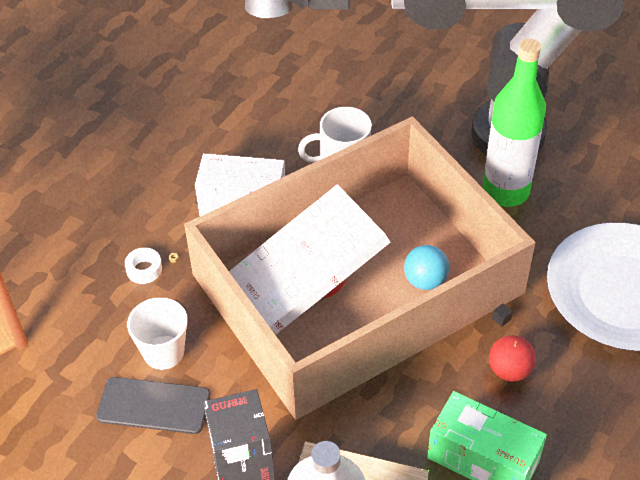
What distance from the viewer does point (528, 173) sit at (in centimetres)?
173.7

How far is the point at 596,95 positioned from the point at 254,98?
1.937 feet

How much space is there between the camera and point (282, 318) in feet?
5.133

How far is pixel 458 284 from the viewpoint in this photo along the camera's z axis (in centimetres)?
154.2

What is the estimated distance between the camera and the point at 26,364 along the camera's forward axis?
1612 millimetres

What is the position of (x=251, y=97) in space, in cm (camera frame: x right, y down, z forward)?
(-11.9, -24.7, 195.2)

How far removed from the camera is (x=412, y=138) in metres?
1.754

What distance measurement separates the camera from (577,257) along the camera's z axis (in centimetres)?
170.5

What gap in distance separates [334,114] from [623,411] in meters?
0.644

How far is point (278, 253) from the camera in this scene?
164.0 cm

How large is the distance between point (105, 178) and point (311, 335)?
462mm

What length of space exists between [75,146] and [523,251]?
0.777 meters

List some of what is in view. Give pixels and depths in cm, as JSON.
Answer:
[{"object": "ball", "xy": [426, 267], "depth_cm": 163.3}, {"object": "bottle", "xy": [516, 131], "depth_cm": 165.5}]

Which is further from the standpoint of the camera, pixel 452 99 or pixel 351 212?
pixel 452 99

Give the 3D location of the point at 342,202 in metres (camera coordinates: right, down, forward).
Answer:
(0.033, -0.055, 1.644)

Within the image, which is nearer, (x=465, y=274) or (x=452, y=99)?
(x=465, y=274)

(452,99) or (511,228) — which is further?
(452,99)

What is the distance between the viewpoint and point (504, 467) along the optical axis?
141.9 cm
